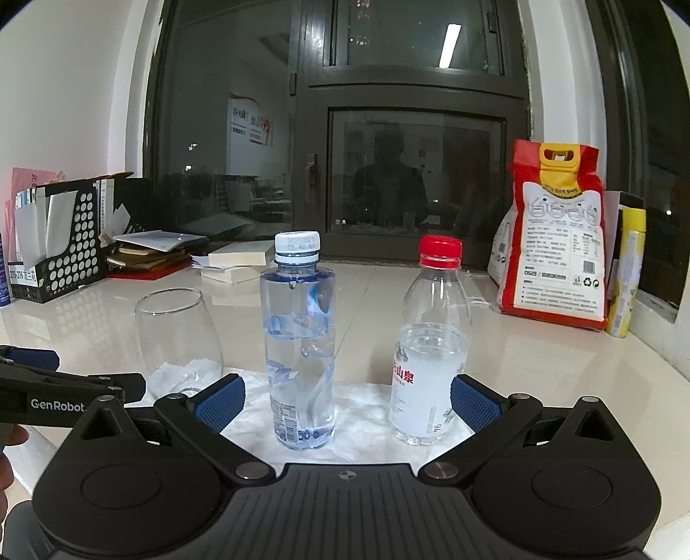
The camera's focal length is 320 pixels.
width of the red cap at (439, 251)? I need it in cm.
Approximately 3.1 cm.
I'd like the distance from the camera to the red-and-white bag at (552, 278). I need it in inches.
Approximately 19.9 in.
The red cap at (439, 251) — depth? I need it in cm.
Approximately 22.7 cm.
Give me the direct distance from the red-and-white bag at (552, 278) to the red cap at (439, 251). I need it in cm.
Approximately 41.4 cm.
